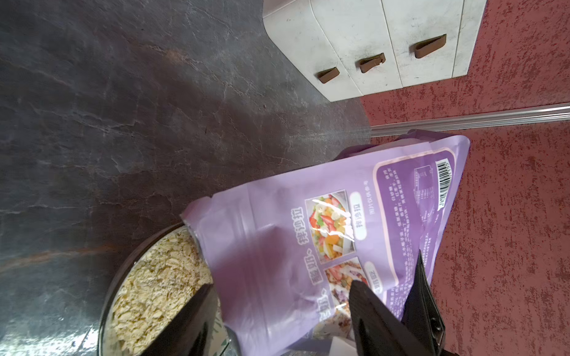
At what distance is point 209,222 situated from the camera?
11.1 centimetres

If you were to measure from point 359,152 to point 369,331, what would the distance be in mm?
111

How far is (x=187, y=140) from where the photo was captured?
211mm

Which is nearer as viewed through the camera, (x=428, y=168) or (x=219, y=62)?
(x=428, y=168)

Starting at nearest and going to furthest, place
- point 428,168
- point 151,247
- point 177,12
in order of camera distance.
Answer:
point 151,247 < point 428,168 < point 177,12

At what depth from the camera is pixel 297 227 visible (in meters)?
0.13

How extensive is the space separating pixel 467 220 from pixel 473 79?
1.268 ft

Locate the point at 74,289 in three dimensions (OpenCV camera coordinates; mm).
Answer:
(-148, 73, 145)

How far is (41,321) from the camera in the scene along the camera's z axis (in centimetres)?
13.3

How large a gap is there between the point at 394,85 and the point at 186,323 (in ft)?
1.56

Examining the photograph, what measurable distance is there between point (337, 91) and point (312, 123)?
0.287 ft

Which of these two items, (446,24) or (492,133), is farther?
(492,133)

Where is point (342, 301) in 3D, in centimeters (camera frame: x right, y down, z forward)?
(3.4, 6.9, 12.6)

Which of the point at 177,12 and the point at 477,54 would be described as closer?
the point at 177,12

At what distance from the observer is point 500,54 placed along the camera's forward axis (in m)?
0.51

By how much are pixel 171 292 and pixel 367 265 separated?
0.462 feet

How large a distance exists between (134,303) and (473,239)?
82.2 centimetres

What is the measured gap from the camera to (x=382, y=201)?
0.478ft

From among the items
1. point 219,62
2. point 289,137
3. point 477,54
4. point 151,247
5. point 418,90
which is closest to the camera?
point 151,247

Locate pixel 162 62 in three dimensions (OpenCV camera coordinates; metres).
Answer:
(-0.113, -0.100, 0.189)

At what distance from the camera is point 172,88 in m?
0.20

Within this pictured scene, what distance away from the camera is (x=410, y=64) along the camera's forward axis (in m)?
0.34

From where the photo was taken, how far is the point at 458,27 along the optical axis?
26.4cm
